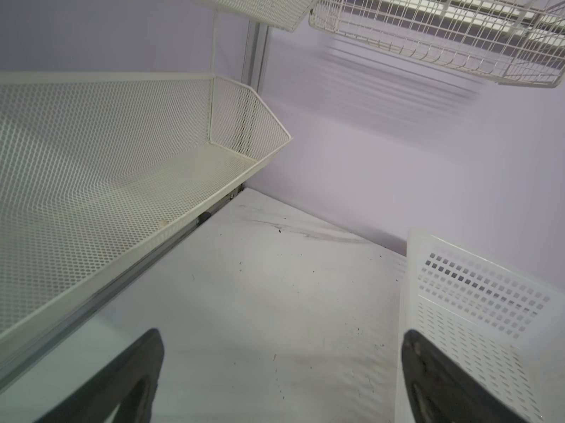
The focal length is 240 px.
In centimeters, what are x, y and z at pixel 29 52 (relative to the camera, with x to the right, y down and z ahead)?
(-19.2, -11.4, 18.2)

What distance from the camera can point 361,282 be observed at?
40.8 centimetres

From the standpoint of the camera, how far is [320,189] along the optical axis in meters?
0.55

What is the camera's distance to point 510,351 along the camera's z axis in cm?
35.8

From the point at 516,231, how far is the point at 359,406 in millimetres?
426

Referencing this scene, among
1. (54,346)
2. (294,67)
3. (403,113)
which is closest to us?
(54,346)

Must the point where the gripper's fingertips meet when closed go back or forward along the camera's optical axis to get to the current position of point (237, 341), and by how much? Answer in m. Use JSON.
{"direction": "forward", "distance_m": 0.193}

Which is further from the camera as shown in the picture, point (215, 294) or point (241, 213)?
point (241, 213)

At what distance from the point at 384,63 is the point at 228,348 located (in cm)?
47.8

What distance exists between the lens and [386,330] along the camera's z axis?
1.127 ft

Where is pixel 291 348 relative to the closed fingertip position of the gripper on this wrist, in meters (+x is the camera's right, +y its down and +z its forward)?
(0.011, 0.108, 0.200)

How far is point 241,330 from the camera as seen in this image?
0.30 m

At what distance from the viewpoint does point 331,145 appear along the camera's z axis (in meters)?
0.50

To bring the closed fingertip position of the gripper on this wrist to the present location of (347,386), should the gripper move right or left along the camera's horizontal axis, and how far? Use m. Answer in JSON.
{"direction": "right", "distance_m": 0.074}

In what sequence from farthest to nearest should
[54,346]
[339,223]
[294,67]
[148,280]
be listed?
[339,223], [294,67], [148,280], [54,346]

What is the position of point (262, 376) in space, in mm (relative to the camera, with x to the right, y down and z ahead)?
(-22, 169, 264)

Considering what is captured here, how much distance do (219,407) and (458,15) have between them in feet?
1.68

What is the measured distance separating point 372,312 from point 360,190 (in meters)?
0.24

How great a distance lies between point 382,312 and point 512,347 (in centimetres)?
20.7

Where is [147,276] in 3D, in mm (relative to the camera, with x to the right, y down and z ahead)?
(-182, 83, 328)

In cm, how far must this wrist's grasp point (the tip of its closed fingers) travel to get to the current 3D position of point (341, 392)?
23.3

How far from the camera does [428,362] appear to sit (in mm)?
78

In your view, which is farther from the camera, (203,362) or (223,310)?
(223,310)

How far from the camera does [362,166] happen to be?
0.49 metres

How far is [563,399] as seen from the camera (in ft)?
1.05

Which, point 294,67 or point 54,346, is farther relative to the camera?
point 294,67

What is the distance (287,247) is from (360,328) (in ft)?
0.56
